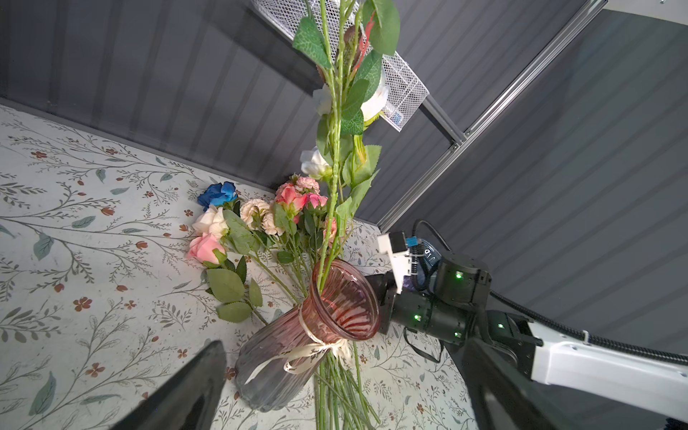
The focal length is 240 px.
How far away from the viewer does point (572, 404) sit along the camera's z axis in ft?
1.894

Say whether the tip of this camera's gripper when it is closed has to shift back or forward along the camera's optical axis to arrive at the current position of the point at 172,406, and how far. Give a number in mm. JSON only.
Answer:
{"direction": "back", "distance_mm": 28}

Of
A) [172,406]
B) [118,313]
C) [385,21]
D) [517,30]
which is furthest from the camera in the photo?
[517,30]

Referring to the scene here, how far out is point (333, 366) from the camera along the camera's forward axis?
17.29 inches

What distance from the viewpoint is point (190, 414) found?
0.076 m

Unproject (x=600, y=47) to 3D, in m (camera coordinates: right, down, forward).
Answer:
(0.725, -0.445, 0.680)

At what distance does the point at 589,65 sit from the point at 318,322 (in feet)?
3.252

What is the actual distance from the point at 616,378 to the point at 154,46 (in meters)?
0.847

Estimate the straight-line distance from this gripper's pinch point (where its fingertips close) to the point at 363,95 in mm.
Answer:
183

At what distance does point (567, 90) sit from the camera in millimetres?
713

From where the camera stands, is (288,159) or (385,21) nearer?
(385,21)

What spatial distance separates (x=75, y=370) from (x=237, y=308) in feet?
0.601

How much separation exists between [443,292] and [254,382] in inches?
11.13

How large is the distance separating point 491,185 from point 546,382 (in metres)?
0.622

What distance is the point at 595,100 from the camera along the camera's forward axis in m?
0.663

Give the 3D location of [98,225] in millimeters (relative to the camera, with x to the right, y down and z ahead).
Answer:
(-371, 14, 363)

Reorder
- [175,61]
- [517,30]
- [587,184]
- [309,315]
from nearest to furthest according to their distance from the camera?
[309,315], [175,61], [587,184], [517,30]

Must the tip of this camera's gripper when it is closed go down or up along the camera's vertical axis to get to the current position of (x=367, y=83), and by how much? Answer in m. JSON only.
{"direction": "up", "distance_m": 0.153}

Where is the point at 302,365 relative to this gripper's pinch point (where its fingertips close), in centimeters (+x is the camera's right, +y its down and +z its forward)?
(-4.7, 11.2, 18.6)

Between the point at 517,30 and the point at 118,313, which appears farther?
the point at 517,30

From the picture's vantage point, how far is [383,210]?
104.3cm

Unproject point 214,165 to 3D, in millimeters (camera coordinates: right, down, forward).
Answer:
(-344, -124, 640)

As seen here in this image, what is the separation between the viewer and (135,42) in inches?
16.95

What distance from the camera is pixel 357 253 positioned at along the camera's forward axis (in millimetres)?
787

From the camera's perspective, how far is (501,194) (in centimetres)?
78.3

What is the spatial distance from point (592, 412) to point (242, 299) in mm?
813

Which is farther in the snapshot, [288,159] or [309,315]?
[288,159]
